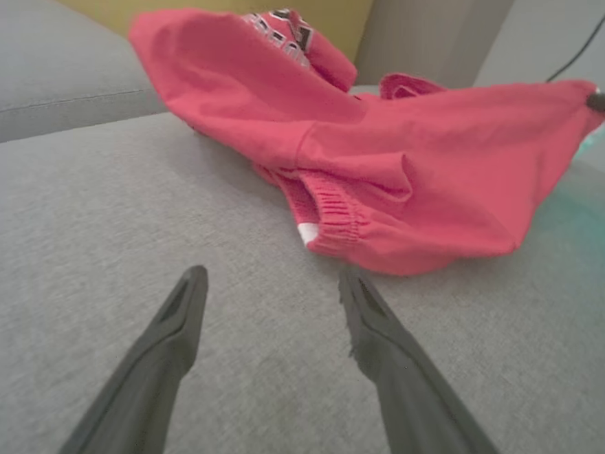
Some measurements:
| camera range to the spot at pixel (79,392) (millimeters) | 106 |
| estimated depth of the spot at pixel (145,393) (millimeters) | 61 |
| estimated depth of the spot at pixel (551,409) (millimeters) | 160 |
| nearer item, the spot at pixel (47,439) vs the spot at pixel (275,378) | spot at pixel (47,439) |
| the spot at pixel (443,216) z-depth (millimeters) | 189 |
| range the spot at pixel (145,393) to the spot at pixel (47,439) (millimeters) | 70 |
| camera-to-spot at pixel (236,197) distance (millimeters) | 219 |
